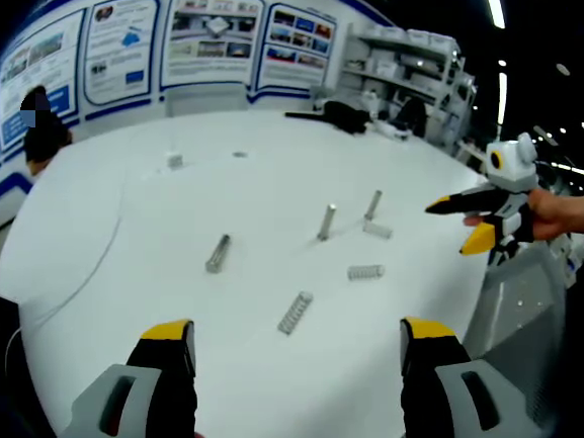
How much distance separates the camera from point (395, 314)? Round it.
Close to 23 centimeters.
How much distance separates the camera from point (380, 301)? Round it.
Close to 24 centimeters.
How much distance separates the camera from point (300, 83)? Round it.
Close to 222 centimeters.
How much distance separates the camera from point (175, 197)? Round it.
Close to 34 centimeters.
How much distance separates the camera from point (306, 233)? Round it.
Close to 33 centimeters.
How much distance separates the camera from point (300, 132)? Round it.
Close to 78 centimeters.
